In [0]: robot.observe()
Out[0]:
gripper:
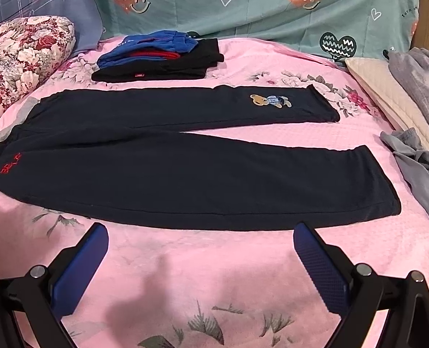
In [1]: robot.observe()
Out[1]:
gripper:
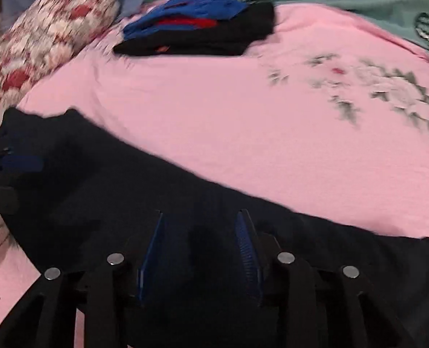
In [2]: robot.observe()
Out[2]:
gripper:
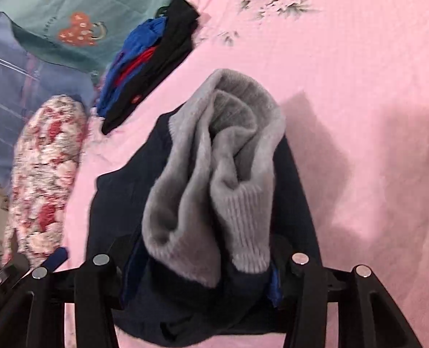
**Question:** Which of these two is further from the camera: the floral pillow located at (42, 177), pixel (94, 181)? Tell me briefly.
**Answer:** It would be the floral pillow located at (42, 177).

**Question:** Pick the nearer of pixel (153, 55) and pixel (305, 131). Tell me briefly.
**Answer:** Pretty sure it's pixel (305, 131).

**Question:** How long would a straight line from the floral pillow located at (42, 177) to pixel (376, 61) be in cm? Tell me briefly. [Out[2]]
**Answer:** Roughly 74 centimetres.

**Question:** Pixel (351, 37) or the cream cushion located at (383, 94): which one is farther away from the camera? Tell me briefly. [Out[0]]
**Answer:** Pixel (351, 37).

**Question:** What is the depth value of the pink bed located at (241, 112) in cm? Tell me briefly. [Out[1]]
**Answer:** Estimated at 27 centimetres.

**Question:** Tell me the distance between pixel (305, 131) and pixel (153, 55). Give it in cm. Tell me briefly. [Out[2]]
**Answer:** Around 33 centimetres, point to point.

